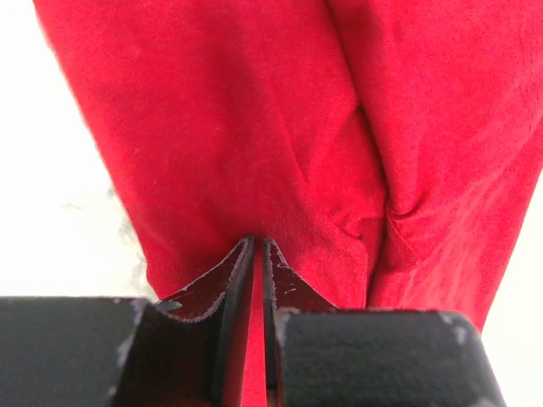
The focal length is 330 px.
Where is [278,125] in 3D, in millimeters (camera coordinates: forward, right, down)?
(127, 3, -31)

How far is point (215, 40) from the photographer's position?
110mm

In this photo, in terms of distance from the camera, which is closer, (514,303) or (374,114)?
(374,114)

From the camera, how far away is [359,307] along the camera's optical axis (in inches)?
6.93

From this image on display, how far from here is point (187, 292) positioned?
0.084m

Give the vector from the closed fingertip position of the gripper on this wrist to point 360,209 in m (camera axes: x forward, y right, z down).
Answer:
(0.005, 0.048, -0.016)

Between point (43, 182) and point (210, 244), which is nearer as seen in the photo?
point (43, 182)

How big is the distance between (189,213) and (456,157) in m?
0.128

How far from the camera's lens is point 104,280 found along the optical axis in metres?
0.132

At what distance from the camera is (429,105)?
0.145m

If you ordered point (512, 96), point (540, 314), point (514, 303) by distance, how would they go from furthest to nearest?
point (540, 314)
point (514, 303)
point (512, 96)

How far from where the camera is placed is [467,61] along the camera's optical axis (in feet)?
0.470

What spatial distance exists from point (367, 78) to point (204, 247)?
0.305ft

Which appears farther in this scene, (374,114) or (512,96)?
(512,96)

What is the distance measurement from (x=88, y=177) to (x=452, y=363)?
0.387 ft

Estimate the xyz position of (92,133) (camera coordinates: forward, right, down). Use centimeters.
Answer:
(10.8, -5.8, -2.4)

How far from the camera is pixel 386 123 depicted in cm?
13.7

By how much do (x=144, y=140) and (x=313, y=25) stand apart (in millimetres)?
73

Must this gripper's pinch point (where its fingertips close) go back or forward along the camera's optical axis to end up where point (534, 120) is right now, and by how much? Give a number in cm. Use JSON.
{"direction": "forward", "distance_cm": 2.2}

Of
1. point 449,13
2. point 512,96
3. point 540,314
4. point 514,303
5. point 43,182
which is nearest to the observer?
point 43,182

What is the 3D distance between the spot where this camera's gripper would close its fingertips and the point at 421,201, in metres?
0.082

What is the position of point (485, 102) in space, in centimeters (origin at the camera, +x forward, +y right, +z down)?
(15.3, 10.1, -4.8)

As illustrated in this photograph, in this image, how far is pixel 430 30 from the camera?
131 millimetres

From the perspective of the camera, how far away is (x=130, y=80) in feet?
0.347

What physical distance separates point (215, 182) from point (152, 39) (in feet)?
0.175

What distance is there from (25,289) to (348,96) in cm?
14.4

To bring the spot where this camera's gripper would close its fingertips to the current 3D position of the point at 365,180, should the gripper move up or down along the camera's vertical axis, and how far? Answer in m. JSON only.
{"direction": "up", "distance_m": 0.029}
